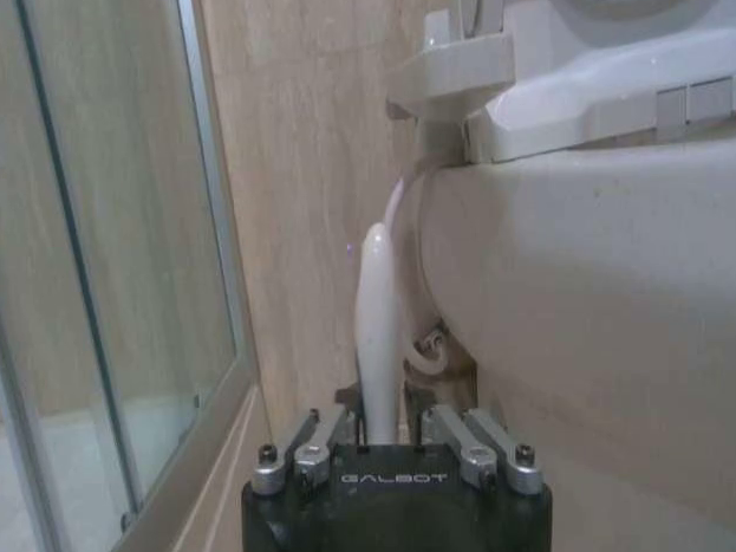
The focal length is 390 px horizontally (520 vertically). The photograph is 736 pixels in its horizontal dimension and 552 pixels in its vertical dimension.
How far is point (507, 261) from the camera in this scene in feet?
1.111

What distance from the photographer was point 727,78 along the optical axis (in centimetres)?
38.3

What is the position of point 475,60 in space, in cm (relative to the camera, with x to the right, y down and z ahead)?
(7.0, -10.5, 24.9)

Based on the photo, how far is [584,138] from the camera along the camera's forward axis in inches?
14.63

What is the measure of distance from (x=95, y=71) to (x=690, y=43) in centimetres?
66.3

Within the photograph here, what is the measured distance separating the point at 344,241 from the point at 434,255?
21.5 cm

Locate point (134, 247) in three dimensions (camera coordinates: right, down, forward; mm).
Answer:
(-310, -28, 504)

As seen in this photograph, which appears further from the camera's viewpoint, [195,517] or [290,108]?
[290,108]

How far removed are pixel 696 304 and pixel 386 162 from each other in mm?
516

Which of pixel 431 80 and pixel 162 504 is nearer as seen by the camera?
pixel 431 80

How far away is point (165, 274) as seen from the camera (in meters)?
0.577

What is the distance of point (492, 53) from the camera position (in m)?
0.250

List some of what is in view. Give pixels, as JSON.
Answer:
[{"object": "toilet brush", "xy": [377, 328]}]

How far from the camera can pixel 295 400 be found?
694 millimetres

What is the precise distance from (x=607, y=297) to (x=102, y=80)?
546mm

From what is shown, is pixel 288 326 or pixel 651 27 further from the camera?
pixel 288 326

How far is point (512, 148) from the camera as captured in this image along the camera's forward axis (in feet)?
1.191

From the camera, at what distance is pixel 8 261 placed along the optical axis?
295 millimetres
